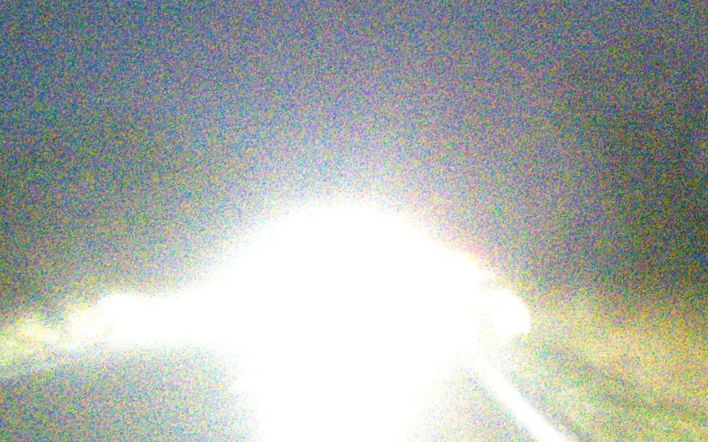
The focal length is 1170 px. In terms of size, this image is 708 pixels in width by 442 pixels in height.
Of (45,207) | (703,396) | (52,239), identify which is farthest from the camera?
(45,207)

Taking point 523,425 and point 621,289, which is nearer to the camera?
point 523,425

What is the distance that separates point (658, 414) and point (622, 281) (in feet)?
48.7

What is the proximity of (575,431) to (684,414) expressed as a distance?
2.24m

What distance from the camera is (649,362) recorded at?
20.6 meters

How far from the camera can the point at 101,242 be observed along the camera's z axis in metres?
43.5

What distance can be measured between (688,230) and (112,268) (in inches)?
1097

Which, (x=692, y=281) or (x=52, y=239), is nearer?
(x=692, y=281)

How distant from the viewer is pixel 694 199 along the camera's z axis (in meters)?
18.9

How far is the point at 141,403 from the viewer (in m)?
14.4

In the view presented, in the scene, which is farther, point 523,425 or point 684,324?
point 684,324

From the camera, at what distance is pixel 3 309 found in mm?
29713

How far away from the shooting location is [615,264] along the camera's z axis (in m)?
27.4

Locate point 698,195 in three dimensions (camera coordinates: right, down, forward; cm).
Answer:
(573, -40, 1922)

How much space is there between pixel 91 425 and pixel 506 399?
18.6 feet

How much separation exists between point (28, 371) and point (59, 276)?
1426cm

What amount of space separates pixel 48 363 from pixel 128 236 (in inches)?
1142

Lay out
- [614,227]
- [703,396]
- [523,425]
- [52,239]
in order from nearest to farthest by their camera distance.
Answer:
[523,425]
[703,396]
[614,227]
[52,239]

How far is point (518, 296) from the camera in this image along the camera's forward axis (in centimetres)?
2858

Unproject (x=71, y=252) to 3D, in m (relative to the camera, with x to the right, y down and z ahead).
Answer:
(-8.55, 0.93, 36.10)

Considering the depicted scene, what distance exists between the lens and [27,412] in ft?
42.2

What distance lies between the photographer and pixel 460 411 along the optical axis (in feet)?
43.9

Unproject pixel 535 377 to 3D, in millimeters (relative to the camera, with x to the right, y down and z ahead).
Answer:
(2838, 2326, 18121)
